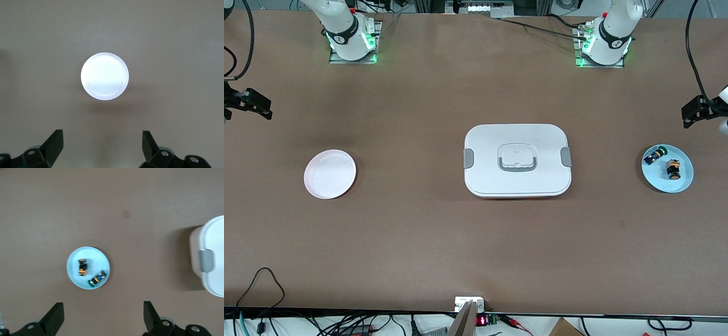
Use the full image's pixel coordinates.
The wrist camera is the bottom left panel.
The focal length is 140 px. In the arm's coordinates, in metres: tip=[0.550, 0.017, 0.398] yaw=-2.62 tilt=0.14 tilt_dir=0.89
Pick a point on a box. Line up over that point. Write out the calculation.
Box: at (209, 262)
Going straight down, the gripper lands at: (123, 254)
Offset right in the image ~ 0.258 m
Offset up in the image ~ -0.003 m
Image right, in the arm's axes = (cos(yaw), sin(yaw)) = (cos(-2.62), sin(-2.62)) = (-0.867, -0.498)
Image up, in the arm's axes = (-sin(yaw), cos(yaw)) = (0.498, -0.867)
Move = offset right * image right + offset up * image up = 0.258 * (-0.867, -0.498) + (-0.003) * (0.498, -0.867) = (-0.225, -0.126) m
Goal = tip + move = (0.550, 0.017) + (-0.225, -0.126) = (0.325, -0.109) m
Distance to move = sqrt((-0.225)**2 + (-0.126)**2) = 0.258 m
Lined up to begin with (within 0.02 m)? 0.258 >= 0.02, so no
